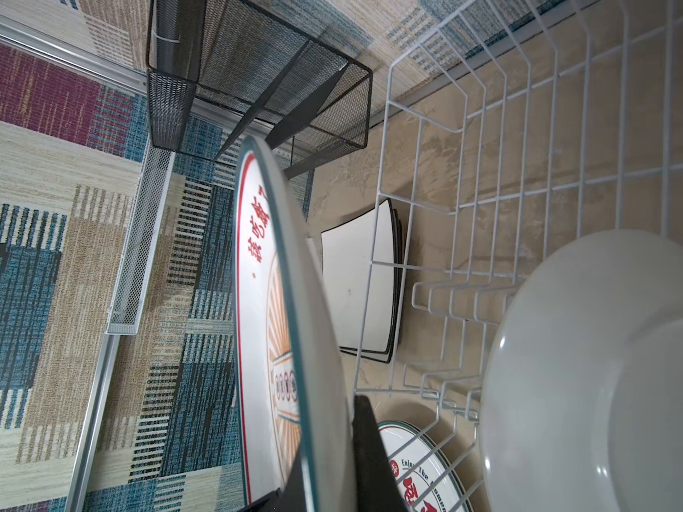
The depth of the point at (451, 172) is 0.410 m.
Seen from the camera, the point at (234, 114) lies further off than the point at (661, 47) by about 0.448 m.
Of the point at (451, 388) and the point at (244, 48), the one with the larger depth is the point at (244, 48).
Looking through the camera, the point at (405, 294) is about 0.446 m away.
